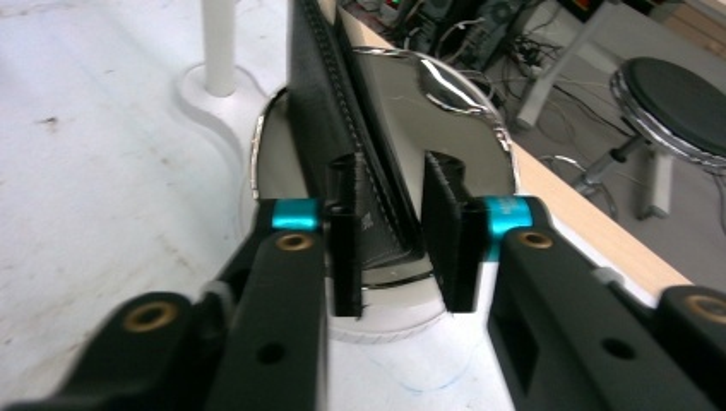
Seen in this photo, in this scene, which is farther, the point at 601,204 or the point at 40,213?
the point at 601,204

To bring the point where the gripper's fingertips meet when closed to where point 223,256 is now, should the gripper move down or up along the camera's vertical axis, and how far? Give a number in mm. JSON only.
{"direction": "down", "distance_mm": 24}

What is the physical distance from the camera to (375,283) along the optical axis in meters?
0.156

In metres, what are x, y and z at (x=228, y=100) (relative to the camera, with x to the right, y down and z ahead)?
(-0.099, -0.077, 0.273)

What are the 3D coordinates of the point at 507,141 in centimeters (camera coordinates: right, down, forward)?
(6.9, -3.0, 17.6)

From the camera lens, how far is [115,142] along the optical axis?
0.799 feet

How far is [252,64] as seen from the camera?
32.0 cm

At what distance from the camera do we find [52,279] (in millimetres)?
191

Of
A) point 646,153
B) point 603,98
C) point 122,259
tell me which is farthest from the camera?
point 603,98

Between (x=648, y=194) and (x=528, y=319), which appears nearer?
(x=528, y=319)

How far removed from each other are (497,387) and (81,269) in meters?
0.245

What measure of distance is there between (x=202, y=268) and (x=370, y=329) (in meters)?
0.103

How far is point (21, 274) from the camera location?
0.189m

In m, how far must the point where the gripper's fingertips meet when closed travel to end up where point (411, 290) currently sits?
0.061

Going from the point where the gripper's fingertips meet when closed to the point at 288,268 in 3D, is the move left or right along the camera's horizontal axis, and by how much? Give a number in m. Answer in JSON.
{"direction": "left", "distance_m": 0.022}

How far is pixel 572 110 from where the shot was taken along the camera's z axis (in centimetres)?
169.4

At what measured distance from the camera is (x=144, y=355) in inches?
1.92

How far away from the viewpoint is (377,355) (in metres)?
0.216

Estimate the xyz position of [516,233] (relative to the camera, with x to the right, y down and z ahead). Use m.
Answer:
(0.032, 0.006, 0.077)

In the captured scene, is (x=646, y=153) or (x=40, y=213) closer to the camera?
(x=40, y=213)

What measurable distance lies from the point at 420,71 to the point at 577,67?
86.12 inches

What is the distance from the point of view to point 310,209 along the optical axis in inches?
3.49

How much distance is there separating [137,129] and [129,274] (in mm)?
107

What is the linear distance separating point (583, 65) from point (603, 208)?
1056mm

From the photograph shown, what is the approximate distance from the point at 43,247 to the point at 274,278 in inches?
8.13

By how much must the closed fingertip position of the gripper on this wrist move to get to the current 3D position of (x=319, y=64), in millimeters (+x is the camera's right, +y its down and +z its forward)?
(-25, -58, 23)

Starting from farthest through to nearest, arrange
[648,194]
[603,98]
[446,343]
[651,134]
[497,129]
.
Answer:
1. [603,98]
2. [648,194]
3. [651,134]
4. [446,343]
5. [497,129]
